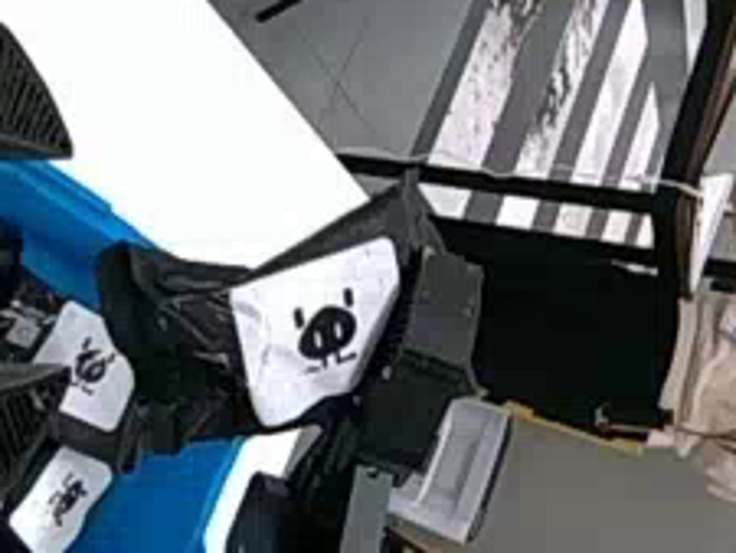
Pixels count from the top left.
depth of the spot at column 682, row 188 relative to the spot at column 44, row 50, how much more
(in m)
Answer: 0.8 meters
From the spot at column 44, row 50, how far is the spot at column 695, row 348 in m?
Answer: 1.3 meters
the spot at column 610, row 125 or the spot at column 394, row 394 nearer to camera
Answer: the spot at column 394, row 394
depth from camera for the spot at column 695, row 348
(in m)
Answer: 1.4 meters
